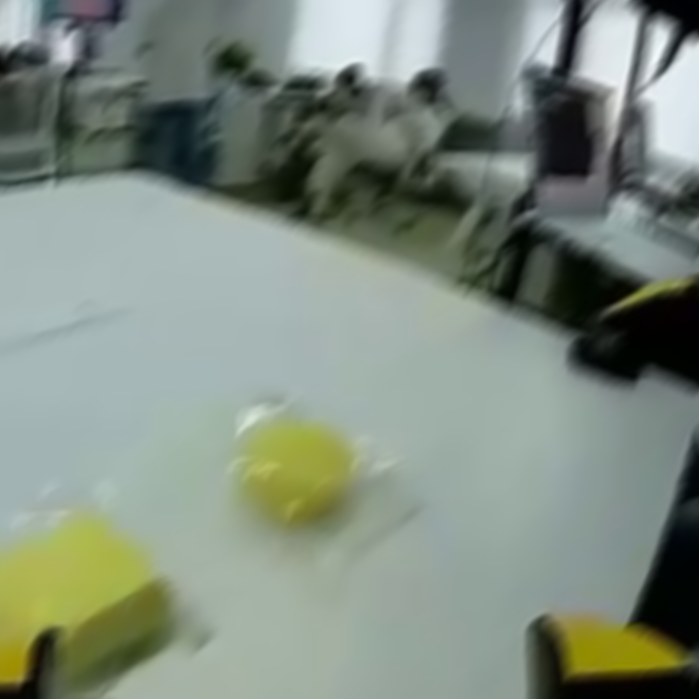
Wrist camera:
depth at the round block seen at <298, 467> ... 16 inches
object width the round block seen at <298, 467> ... 3 inches
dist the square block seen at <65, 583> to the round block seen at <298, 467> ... 7 inches
